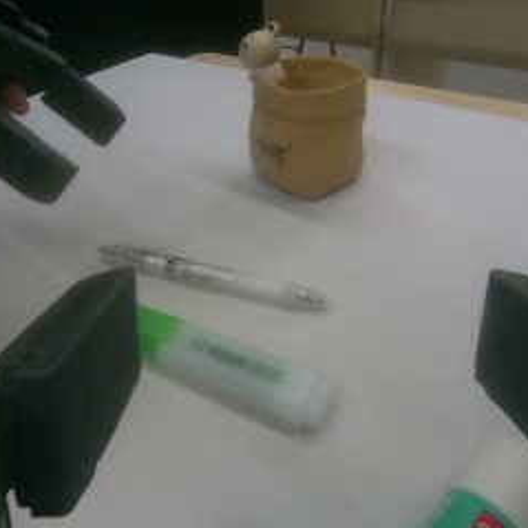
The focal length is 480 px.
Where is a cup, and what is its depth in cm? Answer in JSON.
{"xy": [308, 107], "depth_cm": 29.3}
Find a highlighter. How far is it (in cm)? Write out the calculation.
Pixel: (252, 376)
Edge pixels: (219, 391), (241, 343)
Span in pixels = sqrt((241 - 219)**2 + (391 - 343)**2) = 53 px
True span ~ 2.3 cm
Depth = focal length * true span / span in pixels = 480 * 2.3 / 53 = 20.8 cm
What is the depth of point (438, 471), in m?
0.18
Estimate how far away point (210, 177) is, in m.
0.37
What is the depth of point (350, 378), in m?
0.22
